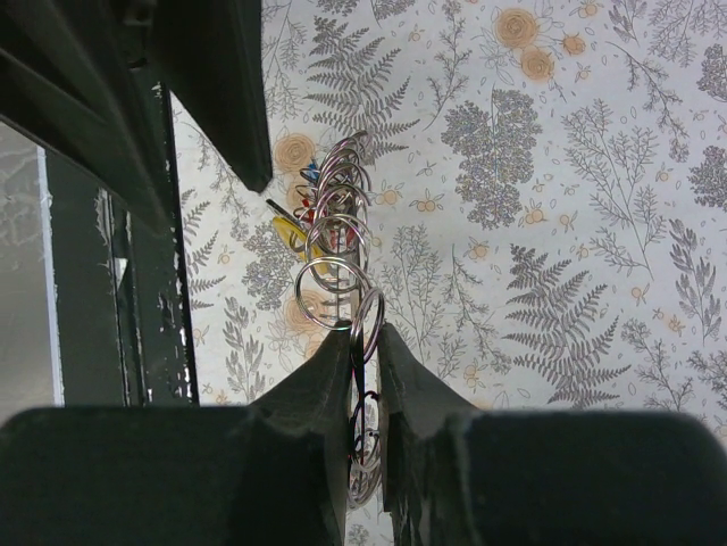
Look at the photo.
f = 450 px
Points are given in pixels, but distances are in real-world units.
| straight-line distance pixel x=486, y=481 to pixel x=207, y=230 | 41.6 centimeters |
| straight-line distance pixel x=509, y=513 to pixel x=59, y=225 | 49.7 centimeters |
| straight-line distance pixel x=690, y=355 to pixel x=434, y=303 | 22.3 centimeters |
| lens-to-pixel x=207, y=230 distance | 41.3 centimeters |
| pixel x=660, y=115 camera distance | 39.7 centimeters |
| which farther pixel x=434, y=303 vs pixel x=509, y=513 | pixel x=434, y=303 |
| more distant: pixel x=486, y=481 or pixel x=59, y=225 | pixel x=59, y=225 |
